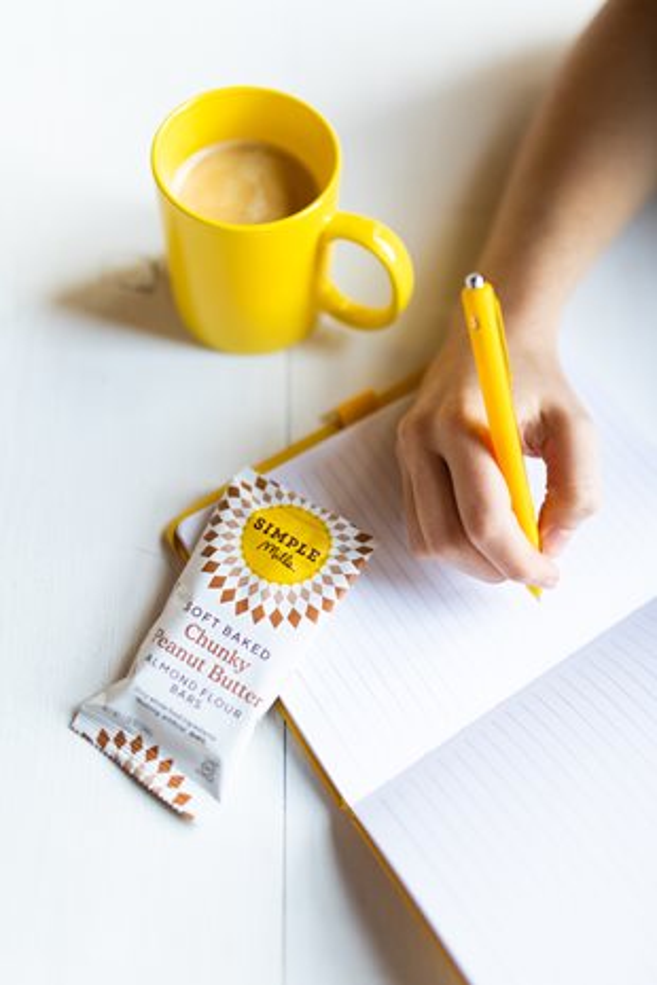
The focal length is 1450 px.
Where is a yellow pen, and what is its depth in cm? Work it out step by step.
Position in the image: (499, 397)
Edge pixels: (473, 274), (537, 596)
Size in pixels = sqrt((537 - 473)**2 + (596 - 274)**2) = 328 px
True size ~ 11.9 cm
Depth = focal length * true size / size in pixels = 1450 * 11.9 / 328 = 52.6 cm
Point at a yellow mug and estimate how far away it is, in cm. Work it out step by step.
Position in the image: (265, 255)
Edge pixels: (204, 94), (308, 331)
Size in pixels = sqrt((308 - 204)**2 + (331 - 94)**2) = 259 px
True size ~ 10.9 cm
Depth = focal length * true size / size in pixels = 1450 * 10.9 / 259 = 61.0 cm
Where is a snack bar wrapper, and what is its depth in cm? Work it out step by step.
Position in the image: (225, 640)
Edge pixels: (140, 780), (310, 505)
Size in pixels = sqrt((310 - 140)**2 + (780 - 505)**2) = 323 px
True size ~ 12.8 cm
Depth = focal length * true size / size in pixels = 1450 * 12.8 / 323 = 57.5 cm
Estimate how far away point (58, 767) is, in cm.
56.4
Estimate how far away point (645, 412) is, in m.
0.64
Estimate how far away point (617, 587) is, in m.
0.59
